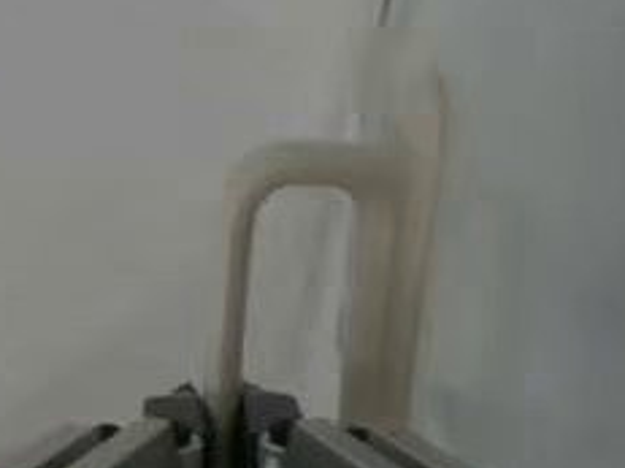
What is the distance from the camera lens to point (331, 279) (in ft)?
1.759

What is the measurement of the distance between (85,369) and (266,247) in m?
0.131

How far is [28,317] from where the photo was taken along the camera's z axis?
0.507 metres

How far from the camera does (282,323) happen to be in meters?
0.540

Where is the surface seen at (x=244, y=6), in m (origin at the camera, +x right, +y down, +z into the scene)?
(-0.037, -0.121, 0.468)

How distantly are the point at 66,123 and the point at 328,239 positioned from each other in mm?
165

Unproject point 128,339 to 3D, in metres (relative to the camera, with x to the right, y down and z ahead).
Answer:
(-0.111, 0.062, 0.524)

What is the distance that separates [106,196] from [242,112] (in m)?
0.089

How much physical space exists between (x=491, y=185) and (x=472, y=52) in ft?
0.207

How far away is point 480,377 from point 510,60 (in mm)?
117

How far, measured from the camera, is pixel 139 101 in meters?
0.475

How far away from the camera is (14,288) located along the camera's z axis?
1.636 ft

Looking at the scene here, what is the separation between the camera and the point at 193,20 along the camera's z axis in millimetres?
465

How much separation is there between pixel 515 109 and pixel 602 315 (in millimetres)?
91

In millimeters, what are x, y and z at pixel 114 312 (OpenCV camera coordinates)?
(-117, 46, 517)

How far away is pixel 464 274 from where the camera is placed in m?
0.360

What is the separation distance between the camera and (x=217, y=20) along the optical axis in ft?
1.533

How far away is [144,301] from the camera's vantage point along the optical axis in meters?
0.518
